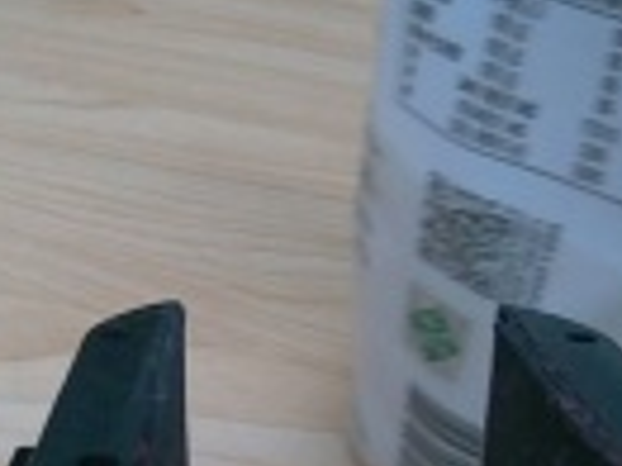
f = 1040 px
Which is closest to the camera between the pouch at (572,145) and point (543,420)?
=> point (543,420)
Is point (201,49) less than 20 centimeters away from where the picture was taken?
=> no
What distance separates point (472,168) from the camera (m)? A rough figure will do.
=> about 0.14 meters
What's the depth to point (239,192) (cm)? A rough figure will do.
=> about 29 centimeters
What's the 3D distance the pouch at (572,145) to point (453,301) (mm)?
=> about 31 millimeters
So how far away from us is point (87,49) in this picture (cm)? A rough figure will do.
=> about 35 centimeters
